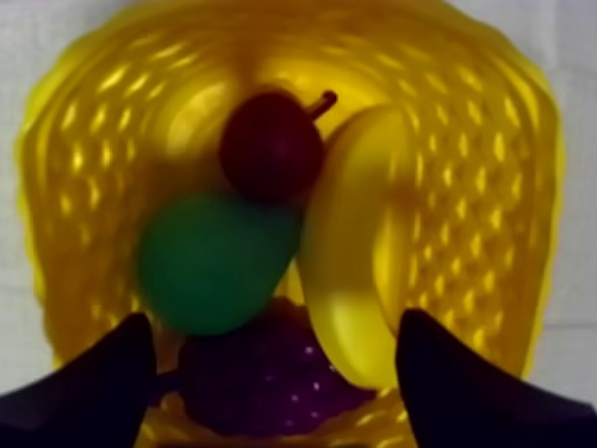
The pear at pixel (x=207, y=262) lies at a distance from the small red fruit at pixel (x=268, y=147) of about 51 mm.
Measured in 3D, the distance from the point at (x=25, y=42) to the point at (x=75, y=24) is 29 mm.
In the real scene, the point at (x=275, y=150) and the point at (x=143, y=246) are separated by 67 mm, point to point.
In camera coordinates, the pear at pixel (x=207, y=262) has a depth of 178 mm.
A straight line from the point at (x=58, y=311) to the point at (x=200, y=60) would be 115 mm long.
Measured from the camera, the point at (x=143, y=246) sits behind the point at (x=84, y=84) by 60 mm.
